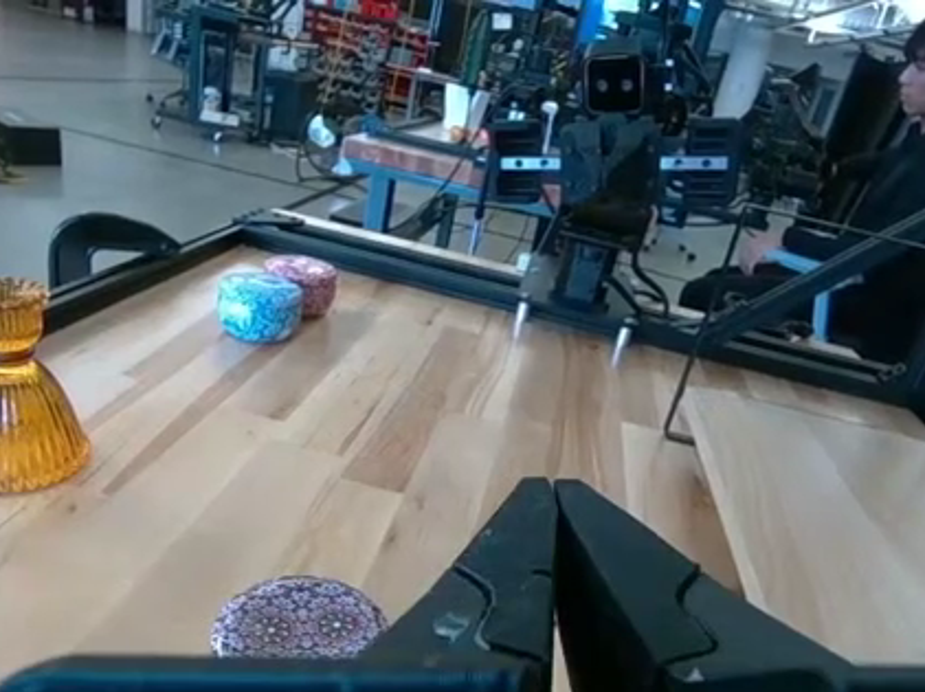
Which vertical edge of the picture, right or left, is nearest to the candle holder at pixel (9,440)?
left

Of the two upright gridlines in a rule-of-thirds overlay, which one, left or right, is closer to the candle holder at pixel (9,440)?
left

